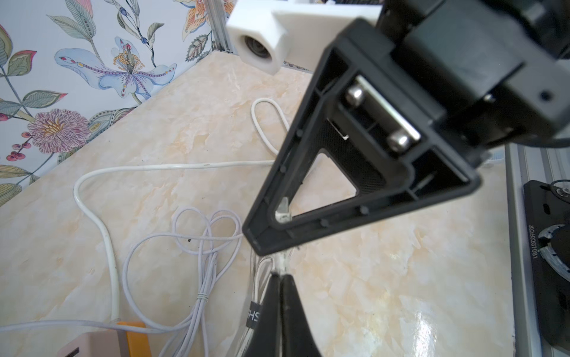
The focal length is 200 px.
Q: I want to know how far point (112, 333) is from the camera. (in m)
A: 0.189 m
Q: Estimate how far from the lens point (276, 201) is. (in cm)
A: 9.1 cm
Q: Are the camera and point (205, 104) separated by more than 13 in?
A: yes
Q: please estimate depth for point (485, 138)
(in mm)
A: 63 mm
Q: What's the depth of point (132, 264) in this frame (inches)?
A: 10.6 in
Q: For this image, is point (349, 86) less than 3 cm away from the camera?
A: no
